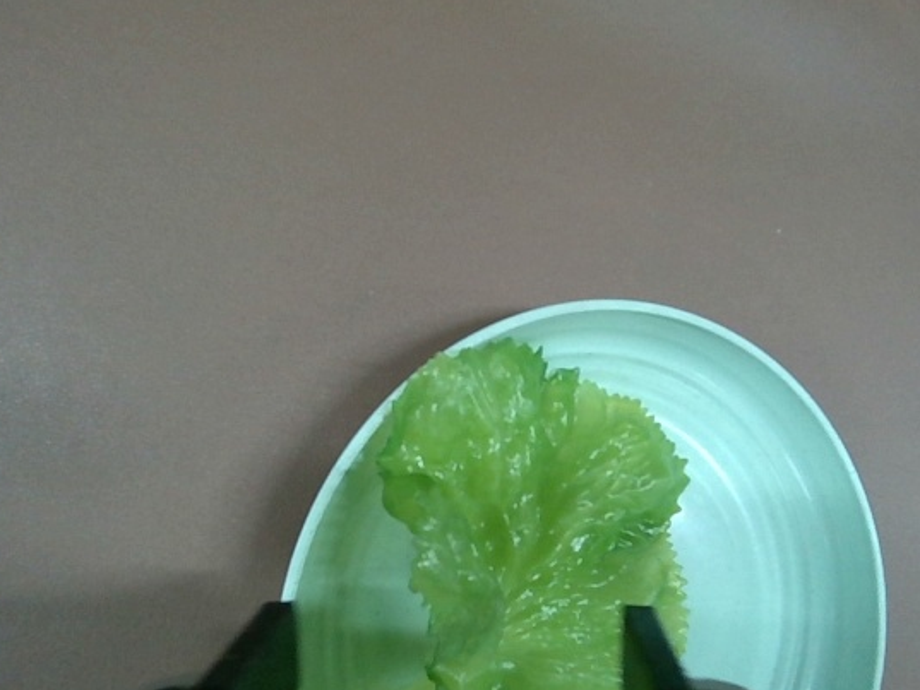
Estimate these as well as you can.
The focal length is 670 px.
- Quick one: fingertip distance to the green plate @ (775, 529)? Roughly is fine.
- roughly 13 cm
